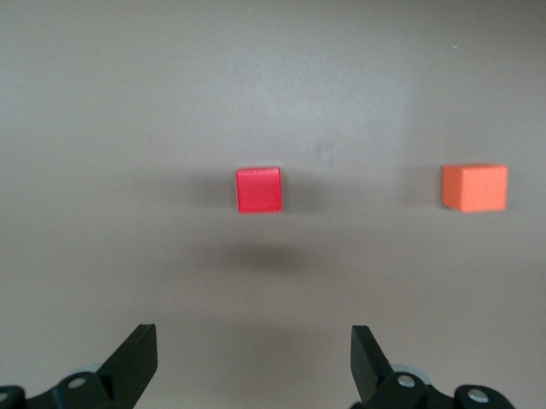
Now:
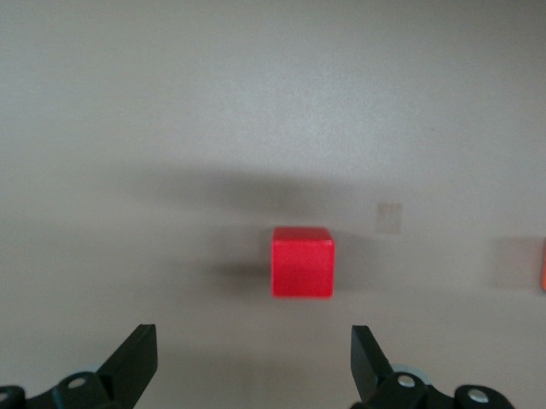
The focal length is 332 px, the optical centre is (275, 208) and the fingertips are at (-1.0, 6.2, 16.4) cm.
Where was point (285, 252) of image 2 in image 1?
[245, 180]
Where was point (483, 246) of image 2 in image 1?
[396, 174]
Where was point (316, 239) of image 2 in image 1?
[267, 169]
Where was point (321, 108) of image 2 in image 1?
[268, 77]
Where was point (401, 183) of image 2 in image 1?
[332, 129]
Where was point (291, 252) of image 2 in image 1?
[249, 180]
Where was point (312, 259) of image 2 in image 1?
[265, 184]
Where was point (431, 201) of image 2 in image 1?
[355, 141]
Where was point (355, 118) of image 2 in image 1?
[293, 82]
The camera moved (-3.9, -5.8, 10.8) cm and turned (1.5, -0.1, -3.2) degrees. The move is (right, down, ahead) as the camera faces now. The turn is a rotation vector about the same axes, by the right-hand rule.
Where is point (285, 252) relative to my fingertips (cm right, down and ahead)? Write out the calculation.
In image 1: (245, 180)
Lens distortion: small
Without the rotation = (245, 180) rotated by (-1.5, 0.1, 3.2) degrees = (247, 187)
Disparity in y = 187 - 252 = -65 px
Pixels from centre = 187 - 208 = -21 px
Depth = (focal length * move down - pixels from centre * move ahead) / disparity = (332 * (-5.8) - (-21) * 10.8) / (-65) = (-1925.6 - (-226.8)) / (-65) = -1698.8 / (-65) = 26.1 cm
Right of the camera = (x - centre x) * depth / focal length = (285 - 275) * 26.1 / 332 = 0.8 cm
Down from the camera = (y - centre y) * depth / focal length = (252 - 208) * 26.1 / 332 = 3.5 cm
Offset = (right, down, depth) - fingertips = (0.8, 3.5, 26.1) - (-1.0, 6.2, 16.4) = (1.8, -2.7, 9.7) cm
Would closing now pinch that exact spot? no
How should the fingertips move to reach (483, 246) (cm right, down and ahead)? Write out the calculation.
In image 1: (396, 174)
Lens distortion: small
Without the rotation = (396, 174) rotated by (-1.5, 0.1, 3.2) degrees = (398, 190)
Disparity in x = 398 - 483 = -85 px
Pixels from centre = 398 - 275 = 123 px
Depth = (focal length * move right - pixels from centre * move ahead) / disparity = (332 * (-3.9) - 123 * 10.8) / (-85) = (-1294.8 - 1328.4) / (-85) = -2623.2 / (-85) = 30.9 cm
Right of the camera ~ 19.6 cm
Down from the camera ~ 3.6 cm
Offset = (right, down, depth) - fingertips = (19.6, 3.6, 30.9) - (-1.0, 6.2, 16.4) = (20.6, -2.6, 14.5) cm
Would closing now pinch that exact spot? no
